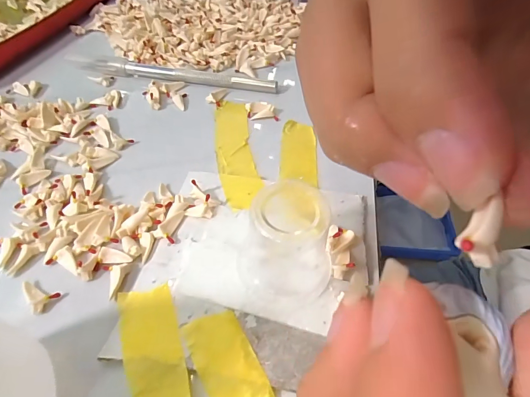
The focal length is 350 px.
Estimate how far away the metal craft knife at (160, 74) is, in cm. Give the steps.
Opposite edges: (70, 60), (277, 87)
Real size across the line of sight ~ 14.0 cm
Apparent size = sqrt((277 - 70)**2 + (87 - 60)**2) = 209 px
Depth = focal length * real size / apparent size = 350 * 14.0 / 209 = 23.4 cm
